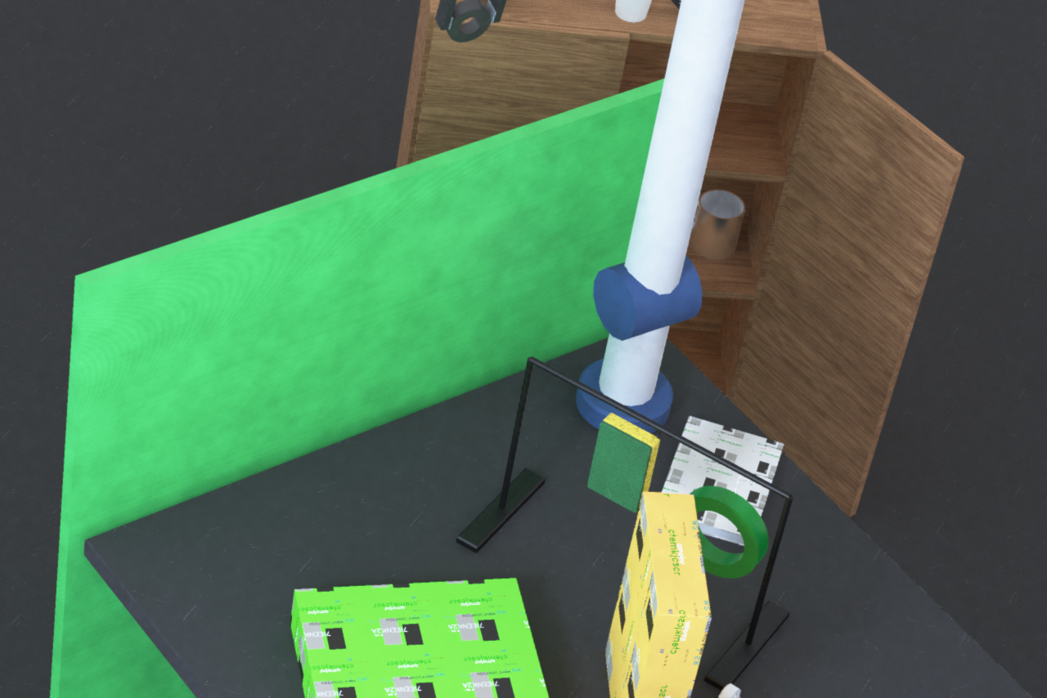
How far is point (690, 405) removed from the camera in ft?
13.028

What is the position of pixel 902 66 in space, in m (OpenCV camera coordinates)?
(0.738, -0.550, 5.920)

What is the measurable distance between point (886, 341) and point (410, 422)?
3.652 feet

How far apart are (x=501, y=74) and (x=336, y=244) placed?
41.27 inches

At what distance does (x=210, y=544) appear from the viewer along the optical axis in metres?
3.661

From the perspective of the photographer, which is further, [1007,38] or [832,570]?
[1007,38]

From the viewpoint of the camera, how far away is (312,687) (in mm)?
3449

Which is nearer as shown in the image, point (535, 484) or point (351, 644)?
point (351, 644)

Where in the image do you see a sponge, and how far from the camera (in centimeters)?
(622,462), 357.3 centimeters

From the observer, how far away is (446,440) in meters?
3.856

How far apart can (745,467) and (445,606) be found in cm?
51.0

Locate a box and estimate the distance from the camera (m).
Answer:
[660,603], 3.317 m

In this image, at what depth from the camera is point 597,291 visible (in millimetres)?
3824

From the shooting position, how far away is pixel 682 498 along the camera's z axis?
3445mm

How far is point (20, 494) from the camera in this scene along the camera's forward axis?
472.3 centimetres

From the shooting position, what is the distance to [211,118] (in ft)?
18.011

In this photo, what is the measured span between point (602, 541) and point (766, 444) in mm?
287

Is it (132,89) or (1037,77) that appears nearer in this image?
(132,89)

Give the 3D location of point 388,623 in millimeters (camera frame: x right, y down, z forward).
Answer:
(-157, 319, 3528)
